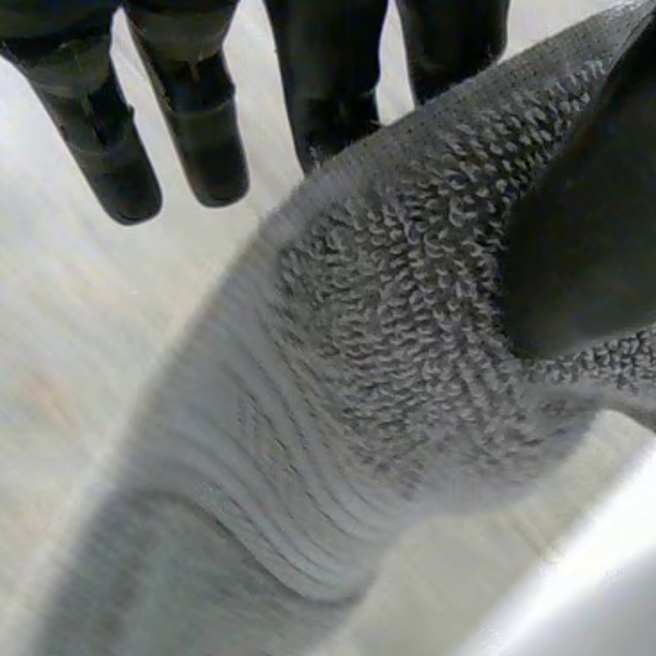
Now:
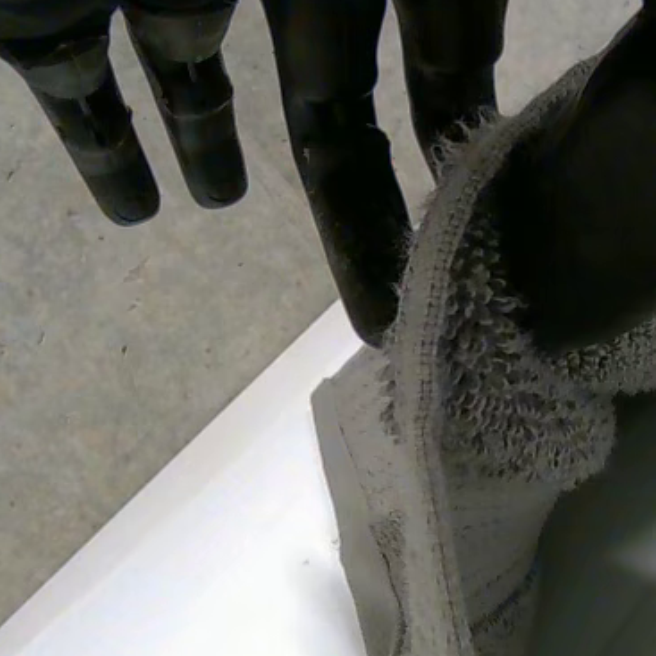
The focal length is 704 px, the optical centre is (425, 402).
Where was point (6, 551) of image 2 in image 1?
out of view
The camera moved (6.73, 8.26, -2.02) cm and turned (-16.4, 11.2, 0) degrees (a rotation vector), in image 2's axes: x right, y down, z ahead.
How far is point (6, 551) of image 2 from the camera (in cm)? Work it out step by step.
In image 1: out of view, so can't triangulate
Depth by eye ≈ 58.8 cm
